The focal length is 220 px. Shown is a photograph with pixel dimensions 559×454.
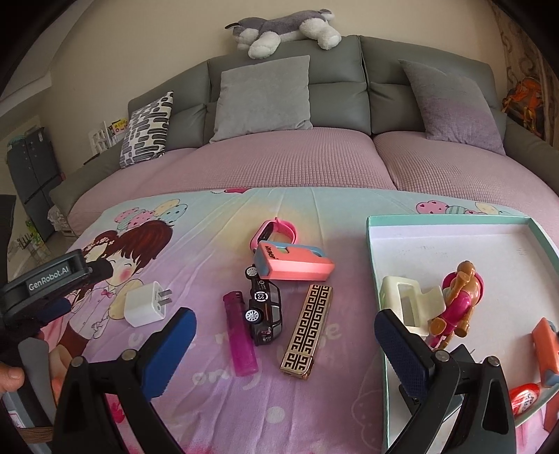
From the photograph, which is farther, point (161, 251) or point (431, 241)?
point (161, 251)

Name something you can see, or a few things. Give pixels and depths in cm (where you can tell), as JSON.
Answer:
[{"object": "pink watch", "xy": [275, 232], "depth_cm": 26.7}, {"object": "pink box", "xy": [293, 265], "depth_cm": 17.6}, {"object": "gold patterned lighter", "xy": [307, 330], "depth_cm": 15.4}, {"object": "purple lighter", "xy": [239, 337], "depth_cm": 16.3}, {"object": "cream clip", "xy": [407, 304], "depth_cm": 13.9}, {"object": "plush husky", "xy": [283, 29]}]

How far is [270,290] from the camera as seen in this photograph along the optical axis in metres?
0.175

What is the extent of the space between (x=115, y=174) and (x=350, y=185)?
1286mm

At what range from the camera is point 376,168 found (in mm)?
422

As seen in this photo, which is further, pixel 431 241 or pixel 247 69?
pixel 247 69

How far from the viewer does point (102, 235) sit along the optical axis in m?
0.337

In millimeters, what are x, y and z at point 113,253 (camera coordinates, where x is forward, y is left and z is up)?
(287, 293, -11)

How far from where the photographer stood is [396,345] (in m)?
0.080

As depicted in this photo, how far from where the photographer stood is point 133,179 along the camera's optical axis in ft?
2.314

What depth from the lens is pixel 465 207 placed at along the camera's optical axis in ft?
0.797

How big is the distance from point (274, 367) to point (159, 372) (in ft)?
0.337

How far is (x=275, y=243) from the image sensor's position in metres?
0.194

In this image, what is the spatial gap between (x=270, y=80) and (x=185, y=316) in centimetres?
88.5

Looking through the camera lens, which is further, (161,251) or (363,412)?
(161,251)

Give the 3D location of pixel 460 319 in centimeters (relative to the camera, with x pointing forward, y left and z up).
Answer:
(10.7, -12.5, -5.1)

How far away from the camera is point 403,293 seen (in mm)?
145

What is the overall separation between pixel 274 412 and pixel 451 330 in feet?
0.462
